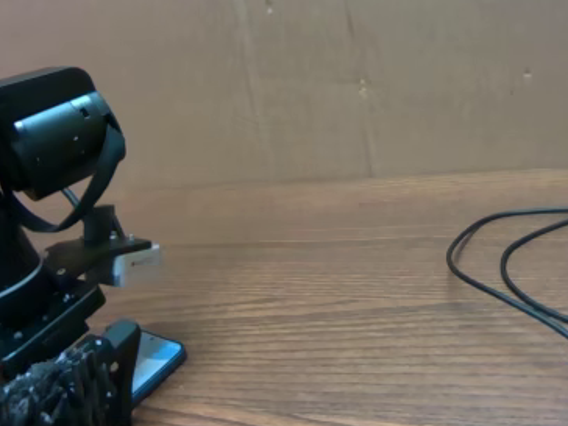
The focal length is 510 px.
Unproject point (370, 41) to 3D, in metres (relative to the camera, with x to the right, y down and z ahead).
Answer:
(0.102, -0.200, 0.575)

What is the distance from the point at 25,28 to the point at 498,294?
72.4cm

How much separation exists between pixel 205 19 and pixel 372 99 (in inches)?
9.16

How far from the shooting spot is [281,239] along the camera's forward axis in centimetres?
55.2

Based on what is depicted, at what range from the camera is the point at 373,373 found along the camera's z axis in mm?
345

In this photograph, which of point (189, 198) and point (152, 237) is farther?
point (189, 198)

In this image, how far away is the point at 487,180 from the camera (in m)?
0.562

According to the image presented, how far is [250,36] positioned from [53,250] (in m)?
0.379

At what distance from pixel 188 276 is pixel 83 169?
9.03 inches

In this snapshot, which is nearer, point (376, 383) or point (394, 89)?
point (376, 383)

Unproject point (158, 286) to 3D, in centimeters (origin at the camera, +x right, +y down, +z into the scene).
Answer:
(-12.1, 7.2, 52.4)

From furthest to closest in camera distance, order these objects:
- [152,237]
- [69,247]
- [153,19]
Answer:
[153,19]
[152,237]
[69,247]

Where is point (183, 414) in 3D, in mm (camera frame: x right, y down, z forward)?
(-66, 136, 360)

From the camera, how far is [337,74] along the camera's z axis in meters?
0.607

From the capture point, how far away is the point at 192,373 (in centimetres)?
39.4

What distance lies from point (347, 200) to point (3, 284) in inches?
14.85

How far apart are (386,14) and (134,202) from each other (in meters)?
0.432

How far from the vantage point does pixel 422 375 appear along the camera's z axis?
0.333 m

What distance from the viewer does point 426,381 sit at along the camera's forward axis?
0.327m

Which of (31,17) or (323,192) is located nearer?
(323,192)

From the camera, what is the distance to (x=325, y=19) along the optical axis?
585 millimetres

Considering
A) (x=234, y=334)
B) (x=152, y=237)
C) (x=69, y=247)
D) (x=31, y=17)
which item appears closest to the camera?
(x=69, y=247)

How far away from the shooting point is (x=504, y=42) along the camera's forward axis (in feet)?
1.698
